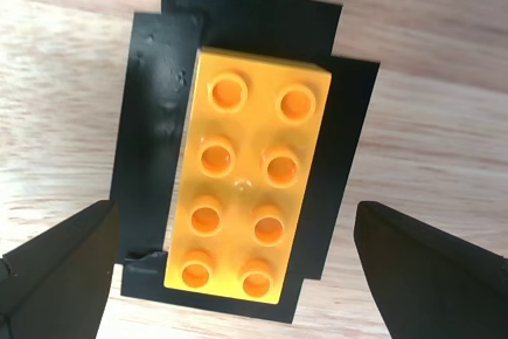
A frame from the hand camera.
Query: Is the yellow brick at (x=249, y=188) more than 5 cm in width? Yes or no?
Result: no
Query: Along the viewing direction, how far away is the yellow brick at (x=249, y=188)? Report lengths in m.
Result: 0.119 m
